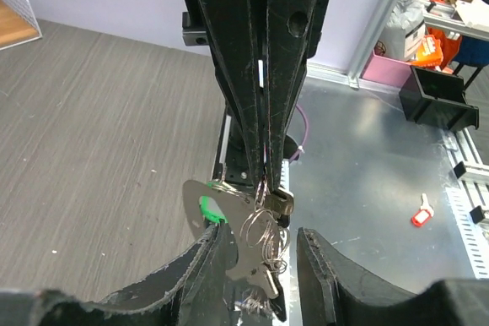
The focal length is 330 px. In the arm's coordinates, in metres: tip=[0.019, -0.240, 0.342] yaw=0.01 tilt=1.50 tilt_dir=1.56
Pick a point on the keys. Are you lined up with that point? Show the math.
Keys: at (258, 244)
Going straight down, the gripper lands at: (250, 262)
Offset right in the image ≈ 0.003 m
Offset up in the image ≈ 0.007 m
Image right, in the arm's axes = (cos(yaw), sin(yaw)) = (cos(0.01), sin(0.01)) = (1.000, 0.010)
Image up, in the arm's axes = (-sin(yaw), cos(yaw)) = (-0.010, 1.000)
Move = offset right × image right + offset up × image up = 0.003 × (1.000, 0.010) + 0.007 × (-0.010, 1.000) = (0.003, 0.007) m
New position = tip + move = (0.019, -0.240) + (0.003, 0.007) = (0.022, -0.233) m
Length of the move = √(0.003² + 0.007²) = 0.008 m
Lined up (within 0.02 m)? 0.008 < 0.02, so yes
